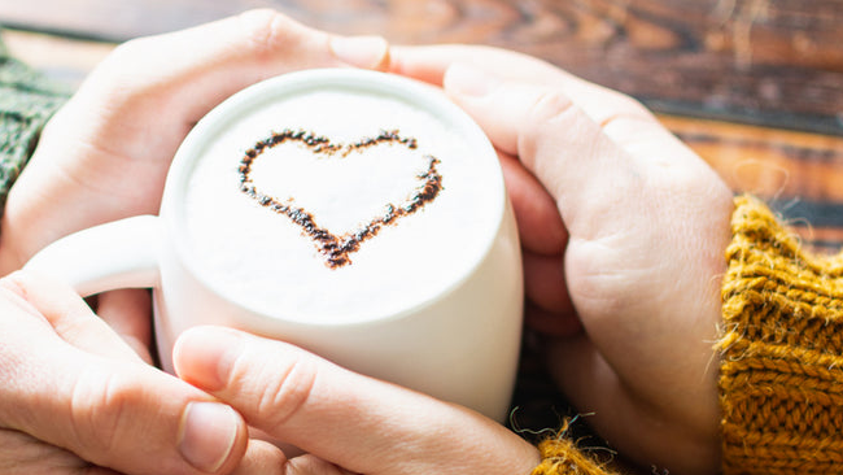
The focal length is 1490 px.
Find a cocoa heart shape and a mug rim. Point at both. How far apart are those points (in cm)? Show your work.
Cocoa heart shape: pixel (332, 149), depth ≈ 38.6 cm
Mug rim: pixel (341, 82), depth ≈ 39.9 cm
Gap in the image plane ≈ 2.0 cm
Depth gap = 39.9 - 38.6 = 1.3 cm
Total distance = √(gap in the image plane² + depth gap²) = √(2.0² + 1.3²) = 2.4 cm
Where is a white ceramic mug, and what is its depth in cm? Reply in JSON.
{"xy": [332, 234], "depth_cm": 37.0}
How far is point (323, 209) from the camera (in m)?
0.37
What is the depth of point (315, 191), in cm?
37.6
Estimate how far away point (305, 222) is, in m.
0.37
